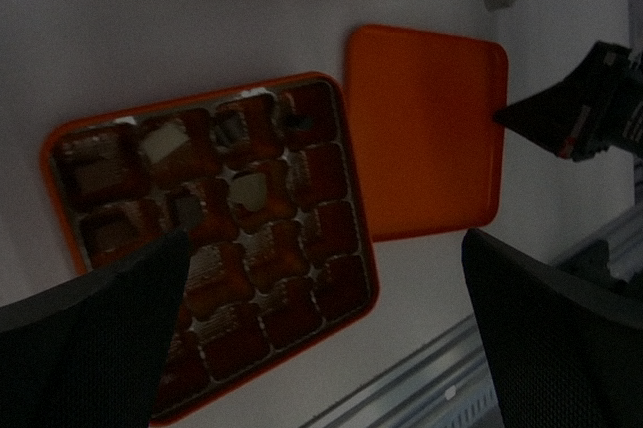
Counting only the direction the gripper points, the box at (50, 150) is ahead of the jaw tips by 0.069 m.
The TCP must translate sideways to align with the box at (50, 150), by 0.135 m to the left.
